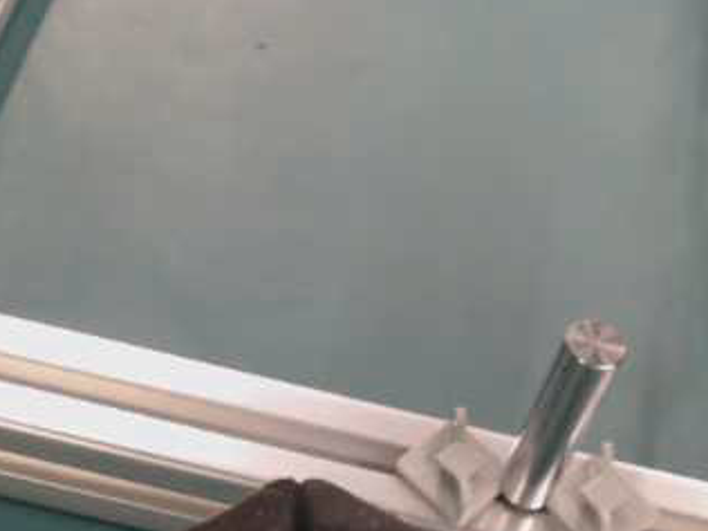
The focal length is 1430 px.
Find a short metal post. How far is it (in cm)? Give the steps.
Location: (594, 346)
Endpoints: (536, 401), (586, 426)
Apparent size = sqrt((586 - 536)^2 + (426 - 401)^2) = 56 px
Real size: about 1.1 cm
Distance = focal length * real size / apparent size = 1430 * 1.1 / 56 = 28.1 cm
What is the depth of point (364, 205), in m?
0.402
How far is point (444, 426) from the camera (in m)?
0.324
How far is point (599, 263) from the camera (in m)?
0.400
